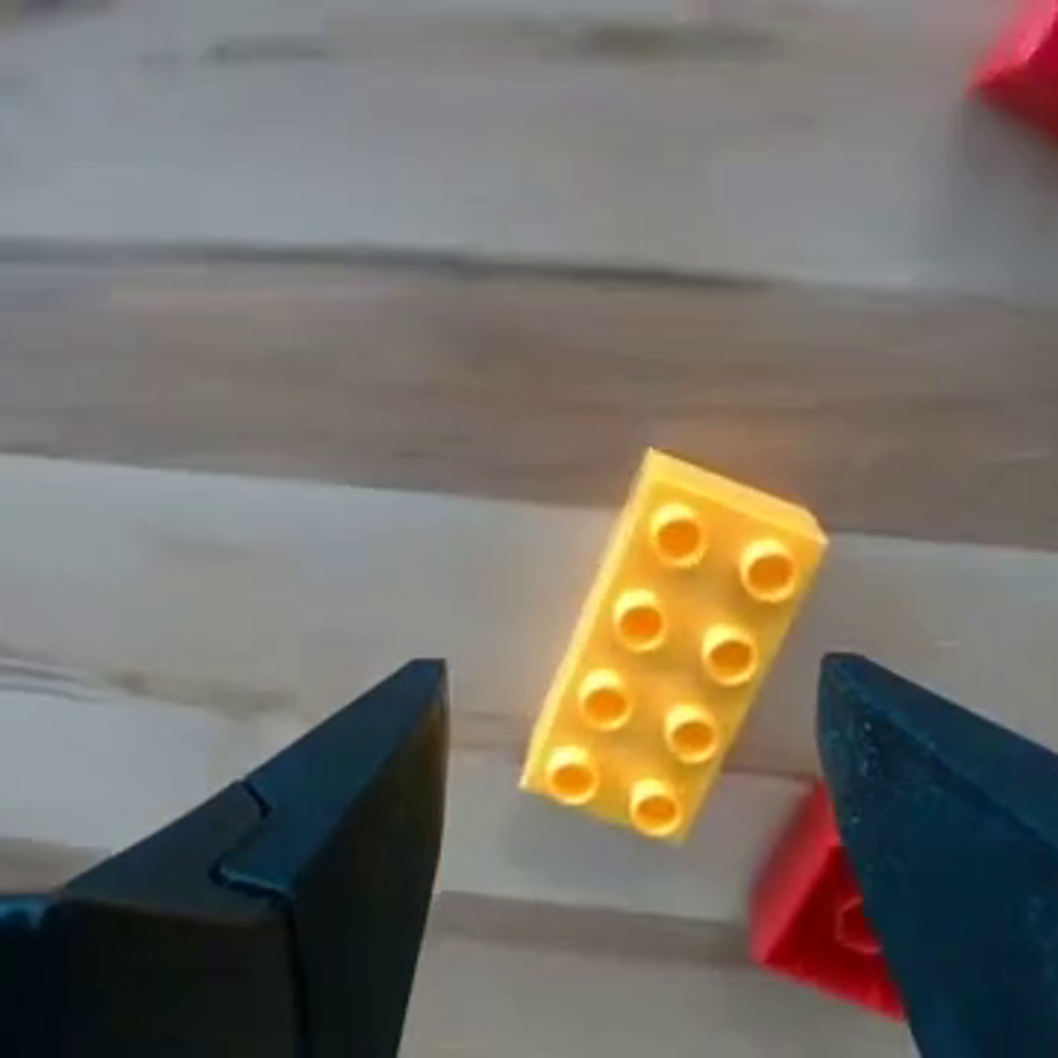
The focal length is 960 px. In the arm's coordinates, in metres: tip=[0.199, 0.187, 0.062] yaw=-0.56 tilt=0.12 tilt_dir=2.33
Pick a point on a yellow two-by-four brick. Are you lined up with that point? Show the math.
Yellow two-by-four brick: pixel (715, 553)
Where the gripper would land: (652, 543)
Gap right in the picture ≈ 0.010 m
Gap up in the picture ≈ -0.002 m
Picture right, in the arm's axes = (cos(yaw), sin(yaw)) = (cos(-0.56), sin(-0.56)) = (0.847, -0.531)
Picture up, in the arm's axes = (-sin(yaw), cos(yaw)) = (0.531, 0.847)
Move = gap right × picture right + gap up × picture up = 0.010 × (0.847, -0.531) + (-0.002) × (0.531, 0.847) = (0.007, -0.007) m
Target = tip + move = (0.199, 0.187) + (0.007, -0.007) = (0.206, 0.180) m
Distance to move = √(0.007² + (-0.007)²) = 0.010 m
Lined up (within 0.02 m)? 0.010 < 0.02, so yes
